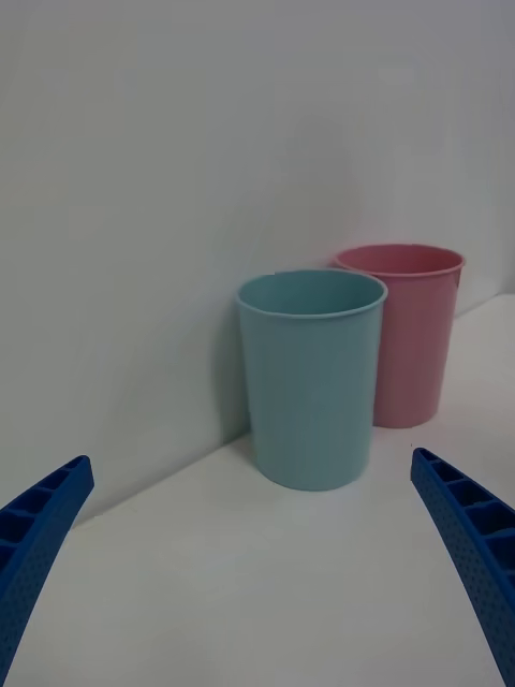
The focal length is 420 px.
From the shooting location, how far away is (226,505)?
1.574 ft

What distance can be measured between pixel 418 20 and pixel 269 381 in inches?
20.96

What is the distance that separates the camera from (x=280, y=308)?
539mm

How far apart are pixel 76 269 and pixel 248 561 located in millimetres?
326

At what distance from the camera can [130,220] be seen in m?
0.416

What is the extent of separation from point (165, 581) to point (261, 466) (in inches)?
6.73

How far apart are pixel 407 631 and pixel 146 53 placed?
21.21 inches

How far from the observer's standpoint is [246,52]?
433 millimetres

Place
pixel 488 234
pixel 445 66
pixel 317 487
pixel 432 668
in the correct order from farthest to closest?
pixel 488 234 → pixel 445 66 → pixel 317 487 → pixel 432 668

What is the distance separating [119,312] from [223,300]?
129 mm

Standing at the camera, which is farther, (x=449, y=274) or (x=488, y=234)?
(x=488, y=234)

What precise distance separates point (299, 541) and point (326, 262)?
1.209 ft

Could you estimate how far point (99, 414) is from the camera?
46.3cm

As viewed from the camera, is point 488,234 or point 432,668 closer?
point 432,668

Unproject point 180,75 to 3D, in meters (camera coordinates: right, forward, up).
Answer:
(-0.072, 0.401, 0.259)

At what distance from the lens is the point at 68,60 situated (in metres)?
0.342

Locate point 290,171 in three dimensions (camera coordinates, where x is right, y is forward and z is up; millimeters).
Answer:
(42, 514, 213)

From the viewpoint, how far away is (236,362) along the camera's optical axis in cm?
55.4

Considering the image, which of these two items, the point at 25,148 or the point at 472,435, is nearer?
the point at 25,148

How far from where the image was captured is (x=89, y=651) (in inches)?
13.59

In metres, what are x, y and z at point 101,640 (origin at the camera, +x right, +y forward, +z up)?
(-0.130, 0.352, -0.249)

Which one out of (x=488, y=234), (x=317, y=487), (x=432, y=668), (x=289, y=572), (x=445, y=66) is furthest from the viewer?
(x=488, y=234)

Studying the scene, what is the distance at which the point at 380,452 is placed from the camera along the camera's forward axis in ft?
1.756
